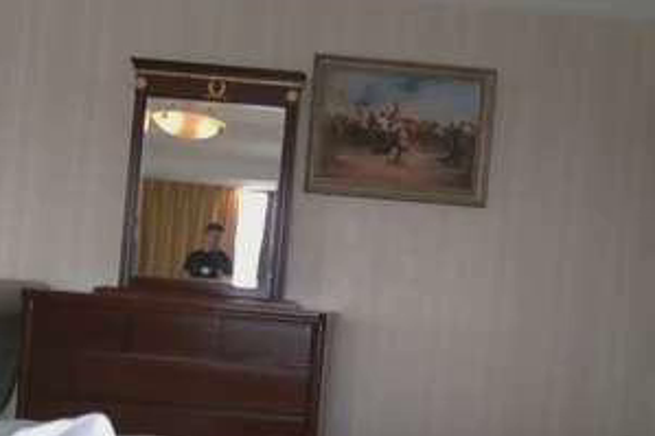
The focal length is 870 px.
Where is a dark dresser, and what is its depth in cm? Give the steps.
Location: (178, 366)
Endpoints: (22, 355), (321, 380)
Span in the image = sqrt((321 - 22)**2 + (380 - 355)**2) = 300 px
Real span ~ 112.1 cm
Distance = focal length * real span / span in the image = 870 * 112.1 / 300 = 325.1 cm
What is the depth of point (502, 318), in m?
3.763
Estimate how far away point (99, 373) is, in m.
3.239
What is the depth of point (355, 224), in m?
3.736
